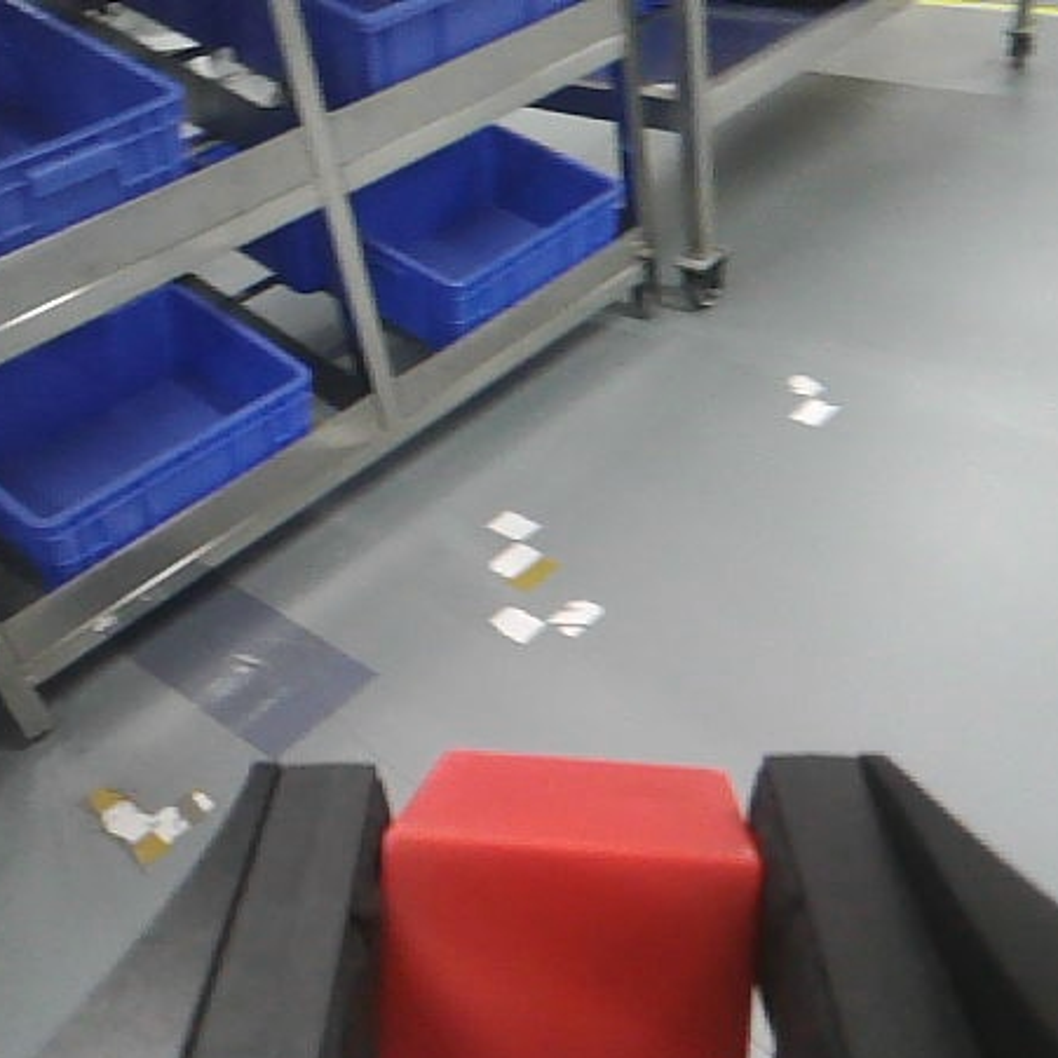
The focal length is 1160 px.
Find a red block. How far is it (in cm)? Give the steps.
Pixel: (571, 962)
Edges: (385, 936), (753, 950)
Size in pixels = sqrt((753 - 385)**2 + (950 - 936)**2) = 368 px
Physical size ~ 3.2 cm
Distance from the camera = focal length * physical size / size in pixels = 1160 * 3.2 / 368 = 10.1 cm
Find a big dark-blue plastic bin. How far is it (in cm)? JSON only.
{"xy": [116, 423], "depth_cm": 174.2}
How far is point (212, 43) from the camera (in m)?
1.653
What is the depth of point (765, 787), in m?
0.108
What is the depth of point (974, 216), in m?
2.303
